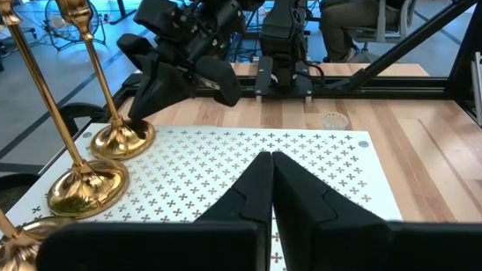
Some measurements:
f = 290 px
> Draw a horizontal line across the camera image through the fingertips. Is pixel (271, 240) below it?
Yes.
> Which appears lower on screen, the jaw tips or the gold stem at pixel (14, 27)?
The jaw tips.
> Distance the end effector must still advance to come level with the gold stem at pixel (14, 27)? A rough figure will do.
Approx. 9 centimetres.
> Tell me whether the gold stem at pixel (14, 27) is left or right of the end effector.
Left.
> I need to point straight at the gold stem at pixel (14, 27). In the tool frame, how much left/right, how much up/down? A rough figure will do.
16 centimetres to the left, 5 centimetres up.
